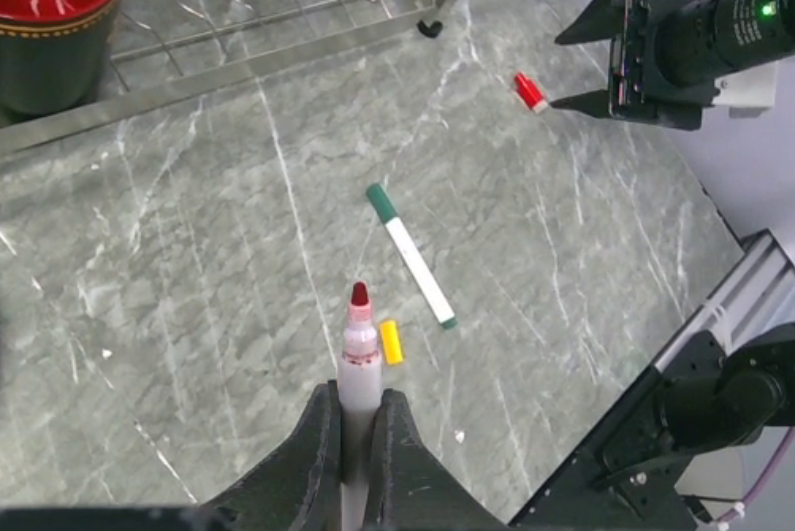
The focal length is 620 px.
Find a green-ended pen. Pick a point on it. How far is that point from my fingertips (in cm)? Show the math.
Where the fingertips would meet: pixel (369, 403), depth ~ 14.9 cm
Green-ended pen: pixel (376, 194), depth ~ 47.4 cm
Forward = object depth - fingertip depth = 47.4 - 14.9 = 32.5 cm
Right of the fingertips ~ -0.8 cm
Down from the fingertips ~ -12.1 cm
Total distance = sqrt(forward**2 + right**2 + down**2) = sqrt(32.5**2 + (-0.8)**2 + (-12.1)**2) = 34.7 cm
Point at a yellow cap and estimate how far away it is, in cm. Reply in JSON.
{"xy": [390, 333], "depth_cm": 44.4}
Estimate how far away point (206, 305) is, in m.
0.400
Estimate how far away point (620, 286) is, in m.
0.574
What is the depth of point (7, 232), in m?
0.359
